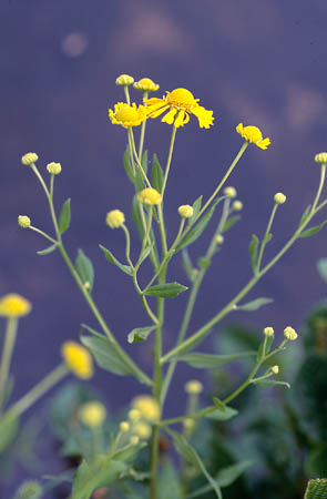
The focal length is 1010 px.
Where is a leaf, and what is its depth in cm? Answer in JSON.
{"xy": [211, 359], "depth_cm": 44.1}
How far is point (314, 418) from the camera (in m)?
0.589
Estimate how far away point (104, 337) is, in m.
0.432
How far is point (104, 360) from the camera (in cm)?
44.3
